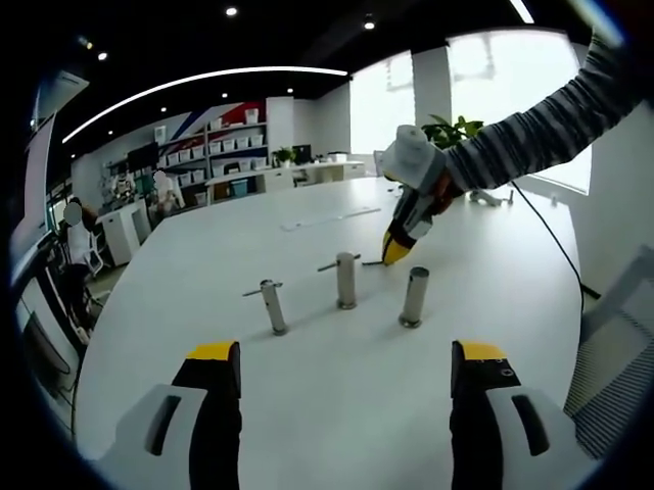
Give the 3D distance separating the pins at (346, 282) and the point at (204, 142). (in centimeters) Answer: 546.9
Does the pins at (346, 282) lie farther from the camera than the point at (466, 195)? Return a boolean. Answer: false
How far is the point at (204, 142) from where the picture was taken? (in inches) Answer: 152.2
